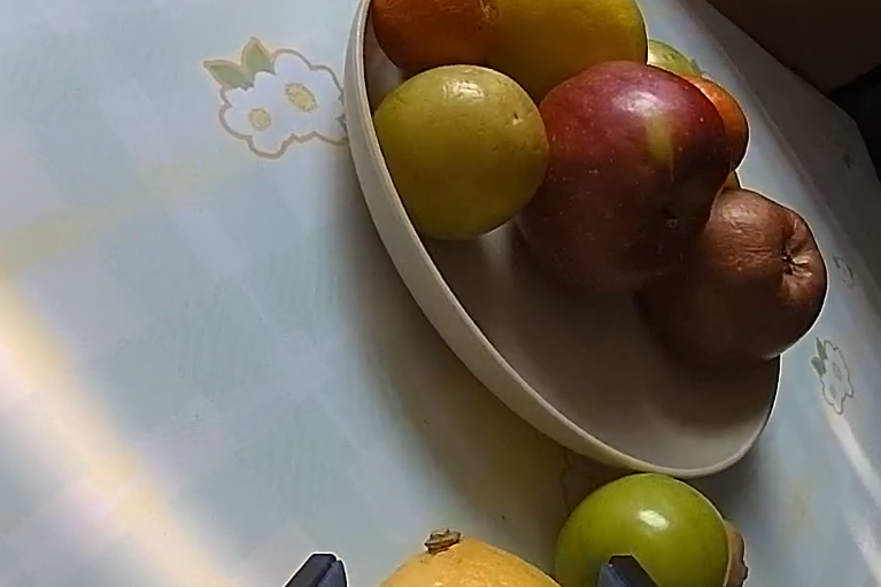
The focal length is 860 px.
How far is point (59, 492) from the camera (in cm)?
14.9
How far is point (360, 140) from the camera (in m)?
0.20
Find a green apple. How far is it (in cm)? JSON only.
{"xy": [646, 516], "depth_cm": 20.6}
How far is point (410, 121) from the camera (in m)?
0.20
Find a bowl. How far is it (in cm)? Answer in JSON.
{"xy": [576, 365], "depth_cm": 26.2}
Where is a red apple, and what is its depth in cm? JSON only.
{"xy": [640, 157], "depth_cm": 22.0}
